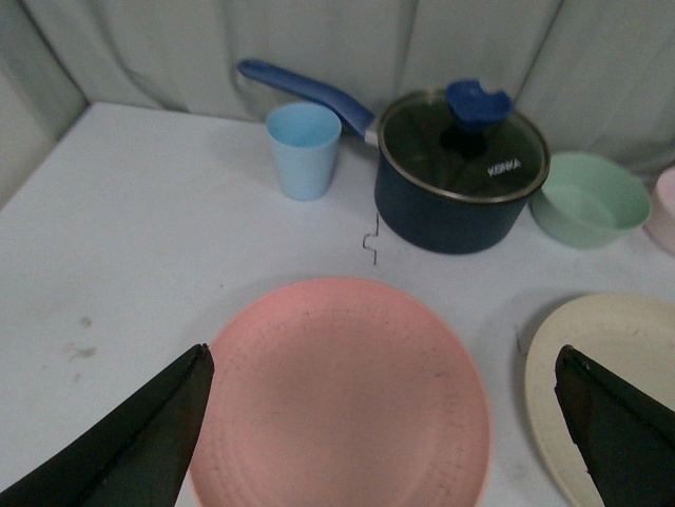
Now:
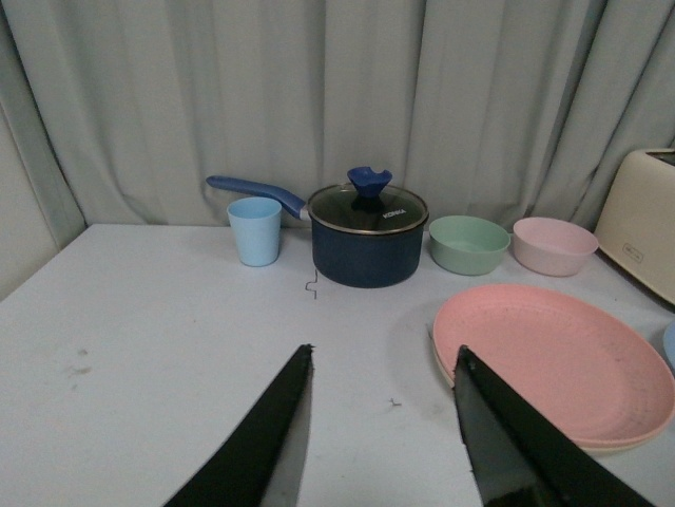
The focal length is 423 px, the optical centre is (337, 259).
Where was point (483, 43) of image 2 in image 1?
out of view
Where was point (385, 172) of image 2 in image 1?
[500, 96]
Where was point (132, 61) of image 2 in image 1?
out of view
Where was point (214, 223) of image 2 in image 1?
[248, 118]
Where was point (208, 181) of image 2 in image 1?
[240, 68]
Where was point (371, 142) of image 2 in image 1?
[488, 33]
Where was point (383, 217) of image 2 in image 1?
[487, 172]
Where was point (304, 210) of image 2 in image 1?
[371, 132]
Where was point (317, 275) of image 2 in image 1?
[379, 223]
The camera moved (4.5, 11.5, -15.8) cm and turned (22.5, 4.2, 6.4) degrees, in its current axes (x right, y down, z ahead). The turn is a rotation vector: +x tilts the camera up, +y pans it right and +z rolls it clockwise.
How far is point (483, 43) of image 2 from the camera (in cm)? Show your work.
In image 1: out of view, so can't triangulate
Depth by eye ~ 53.5 cm
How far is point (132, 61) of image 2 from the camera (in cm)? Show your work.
In image 1: out of view, so can't triangulate
Depth by eye ~ 54.9 cm
